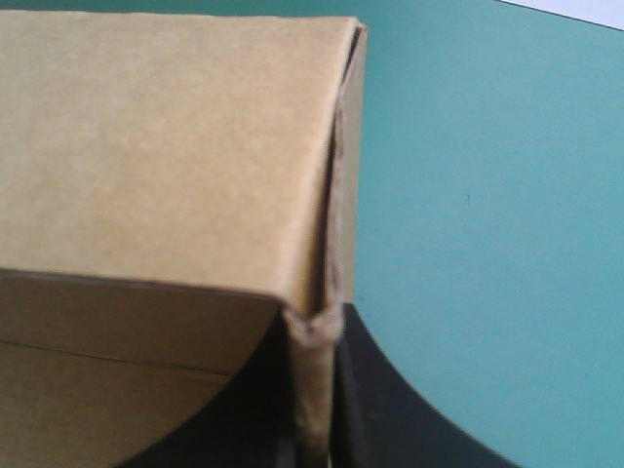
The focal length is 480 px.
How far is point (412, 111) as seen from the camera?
0.42 meters

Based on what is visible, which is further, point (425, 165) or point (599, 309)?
point (425, 165)

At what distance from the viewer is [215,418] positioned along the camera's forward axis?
71 millimetres

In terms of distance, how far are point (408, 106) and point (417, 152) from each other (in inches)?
1.85

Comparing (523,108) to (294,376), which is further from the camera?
(523,108)

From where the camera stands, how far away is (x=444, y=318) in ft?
1.14

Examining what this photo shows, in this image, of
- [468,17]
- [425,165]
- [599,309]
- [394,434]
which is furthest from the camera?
[468,17]

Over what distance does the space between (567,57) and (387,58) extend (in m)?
0.16

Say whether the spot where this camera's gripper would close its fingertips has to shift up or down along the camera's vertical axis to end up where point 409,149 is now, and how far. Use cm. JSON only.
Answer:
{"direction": "up", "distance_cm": 8.4}

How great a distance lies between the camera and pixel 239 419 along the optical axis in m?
0.07

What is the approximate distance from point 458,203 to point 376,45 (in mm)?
175

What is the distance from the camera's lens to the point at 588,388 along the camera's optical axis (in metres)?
0.32

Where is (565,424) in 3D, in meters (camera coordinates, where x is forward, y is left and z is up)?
(0.315, -0.165, -0.138)

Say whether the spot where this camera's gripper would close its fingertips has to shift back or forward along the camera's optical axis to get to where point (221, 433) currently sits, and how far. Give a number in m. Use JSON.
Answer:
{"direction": "back", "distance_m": 0.056}

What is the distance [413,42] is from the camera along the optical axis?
0.45 metres

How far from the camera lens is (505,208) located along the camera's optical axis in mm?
377

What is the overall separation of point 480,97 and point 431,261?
0.520 ft

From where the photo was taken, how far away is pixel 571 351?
332 millimetres

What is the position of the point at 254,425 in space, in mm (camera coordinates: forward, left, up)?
(69, 8, -31)

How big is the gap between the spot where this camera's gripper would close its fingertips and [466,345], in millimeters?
249

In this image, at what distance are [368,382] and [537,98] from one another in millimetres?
399

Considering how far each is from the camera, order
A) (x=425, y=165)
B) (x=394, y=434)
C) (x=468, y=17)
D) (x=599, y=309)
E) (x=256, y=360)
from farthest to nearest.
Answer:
(x=468, y=17) > (x=425, y=165) > (x=599, y=309) > (x=256, y=360) > (x=394, y=434)

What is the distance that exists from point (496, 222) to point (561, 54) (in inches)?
7.04

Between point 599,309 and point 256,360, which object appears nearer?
point 256,360

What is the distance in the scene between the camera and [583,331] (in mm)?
337

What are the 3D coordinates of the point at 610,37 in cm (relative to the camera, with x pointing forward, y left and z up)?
(43.5, -26.9, 15.6)

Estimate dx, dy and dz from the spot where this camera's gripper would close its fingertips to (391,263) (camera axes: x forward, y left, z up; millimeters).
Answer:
(244, -60, -8)
